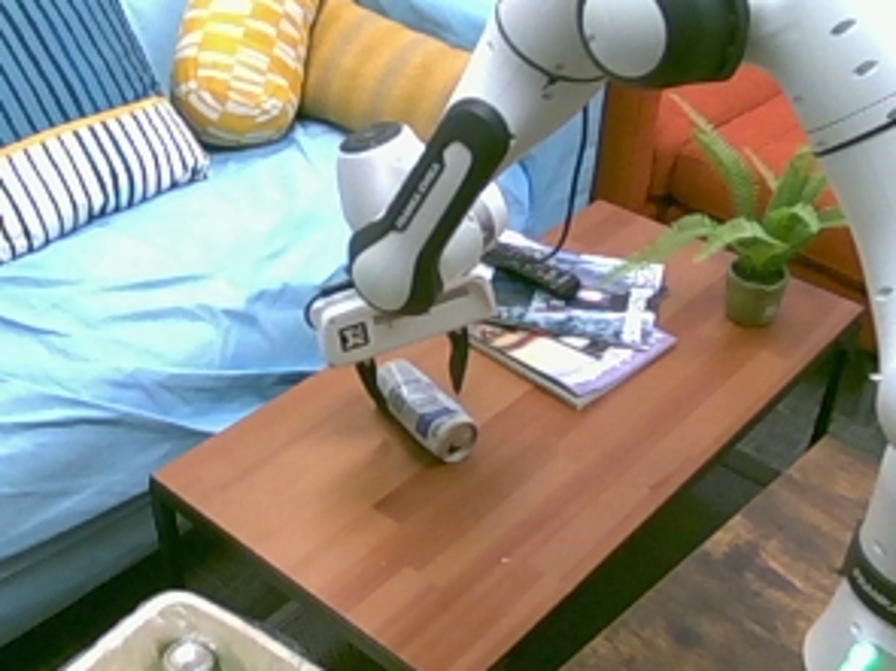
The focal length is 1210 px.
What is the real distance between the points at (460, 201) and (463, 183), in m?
0.018
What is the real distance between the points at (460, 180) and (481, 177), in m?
0.020
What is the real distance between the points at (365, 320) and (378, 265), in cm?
20.0
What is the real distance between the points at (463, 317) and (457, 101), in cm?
37.3
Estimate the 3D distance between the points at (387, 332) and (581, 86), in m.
0.425
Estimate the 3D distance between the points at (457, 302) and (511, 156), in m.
0.336
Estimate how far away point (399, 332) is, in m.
1.307
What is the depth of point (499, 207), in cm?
116.0
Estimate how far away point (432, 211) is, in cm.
103.8
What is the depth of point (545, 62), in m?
0.937
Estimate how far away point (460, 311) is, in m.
1.317
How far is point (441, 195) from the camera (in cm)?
102.5
